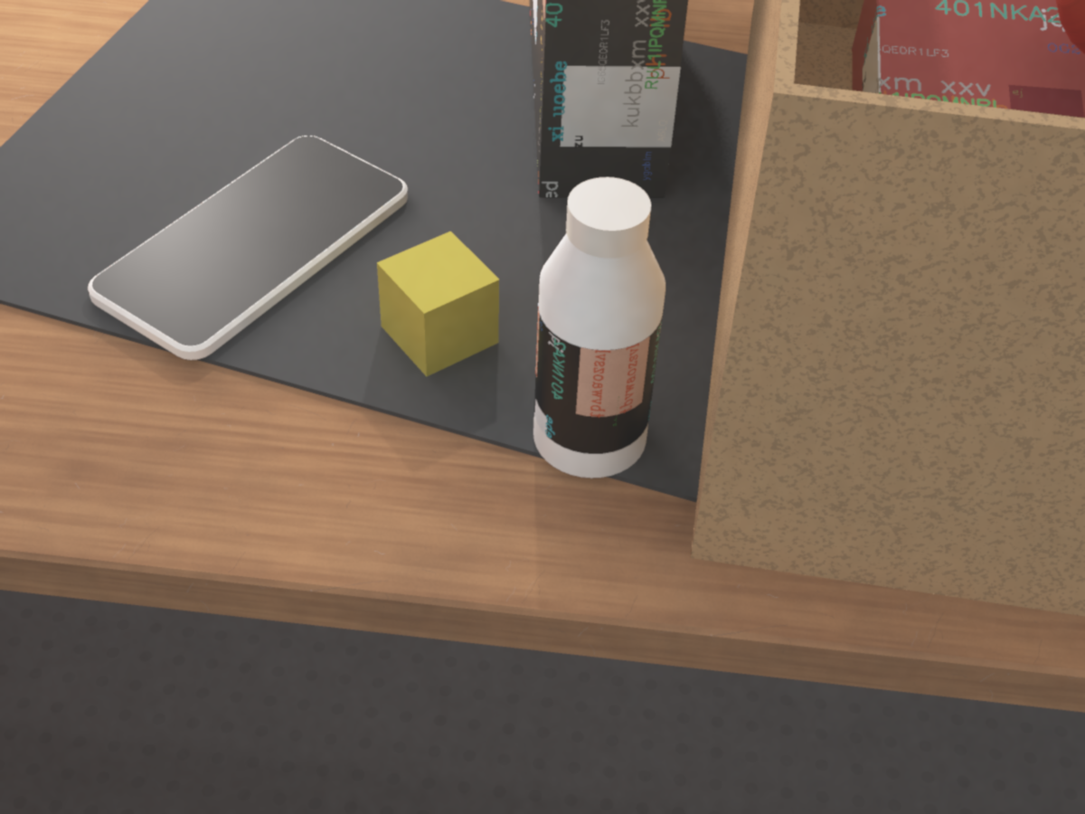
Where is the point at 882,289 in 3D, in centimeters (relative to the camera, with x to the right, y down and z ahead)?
(10.7, -3.7, 45.4)

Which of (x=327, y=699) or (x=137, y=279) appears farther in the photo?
(x=327, y=699)

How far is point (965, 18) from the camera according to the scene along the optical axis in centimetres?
60.7

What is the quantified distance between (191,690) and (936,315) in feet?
3.585

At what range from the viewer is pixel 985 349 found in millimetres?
465

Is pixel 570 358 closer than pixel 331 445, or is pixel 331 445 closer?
pixel 570 358

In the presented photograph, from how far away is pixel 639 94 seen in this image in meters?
0.671

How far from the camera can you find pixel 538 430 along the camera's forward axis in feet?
1.947

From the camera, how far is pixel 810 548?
1.814ft

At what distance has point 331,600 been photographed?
55.8 centimetres

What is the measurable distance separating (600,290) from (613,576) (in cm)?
11.6

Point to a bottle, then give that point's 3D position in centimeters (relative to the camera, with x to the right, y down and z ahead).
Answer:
[598,333], at (2.1, -2.7, 53.1)

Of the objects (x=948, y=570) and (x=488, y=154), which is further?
(x=488, y=154)

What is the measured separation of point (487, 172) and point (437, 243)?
0.109m

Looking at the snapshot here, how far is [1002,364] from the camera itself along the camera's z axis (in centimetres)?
46.9

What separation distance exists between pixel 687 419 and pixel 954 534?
0.426ft

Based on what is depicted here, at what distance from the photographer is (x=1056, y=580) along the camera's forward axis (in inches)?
21.38

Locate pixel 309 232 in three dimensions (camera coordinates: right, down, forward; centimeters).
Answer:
(-11.0, -8.2, 67.9)
